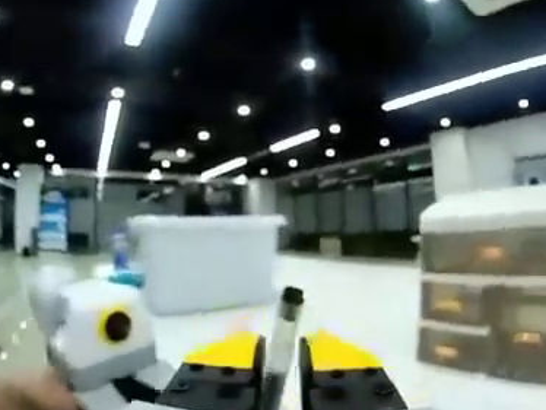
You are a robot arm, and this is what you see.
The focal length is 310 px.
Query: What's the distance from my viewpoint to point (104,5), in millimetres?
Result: 2009 mm
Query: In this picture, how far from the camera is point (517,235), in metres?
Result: 0.272 m
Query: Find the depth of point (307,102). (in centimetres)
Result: 434.2 cm
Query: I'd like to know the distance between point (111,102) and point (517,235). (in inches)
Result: 173.9 in
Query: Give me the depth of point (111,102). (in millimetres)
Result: 3638 mm
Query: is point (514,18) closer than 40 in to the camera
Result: Nope
